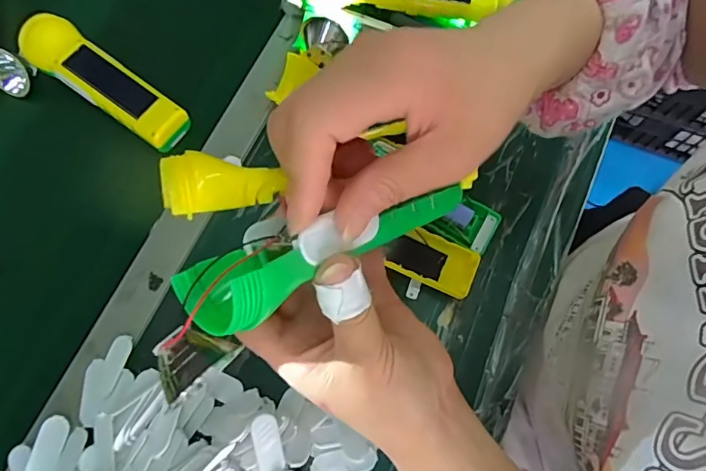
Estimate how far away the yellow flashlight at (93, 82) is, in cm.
44.6
